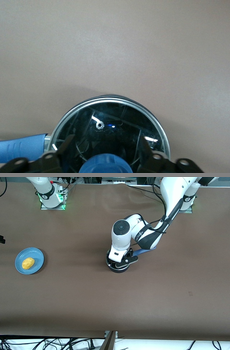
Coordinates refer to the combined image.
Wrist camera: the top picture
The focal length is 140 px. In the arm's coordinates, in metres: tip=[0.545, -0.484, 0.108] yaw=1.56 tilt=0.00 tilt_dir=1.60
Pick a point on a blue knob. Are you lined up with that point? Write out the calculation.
Blue knob: pixel (106, 164)
Where the gripper would land: (108, 130)
Offset right in the picture ≈ -0.001 m
Offset up in the picture ≈ -0.014 m
Picture right, in the arm's axes = (cos(yaw), sin(yaw)) = (cos(1.56), sin(1.56)) = (0.011, 1.000)
Picture up, in the arm's axes = (-sin(yaw), cos(yaw)) = (-1.000, 0.011)
Move = offset right × picture right + offset up × picture up = -0.001 × (0.011, 1.000) + (-0.014) × (-1.000, 0.011) = (0.014, -0.001) m
New position = tip + move = (0.545, -0.484) + (0.014, -0.001) = (0.559, -0.485) m
Distance to move = √(0.014² + (-0.001)²) = 0.014 m
Lined up (within 0.02 m)? 0.014 < 0.02, so yes
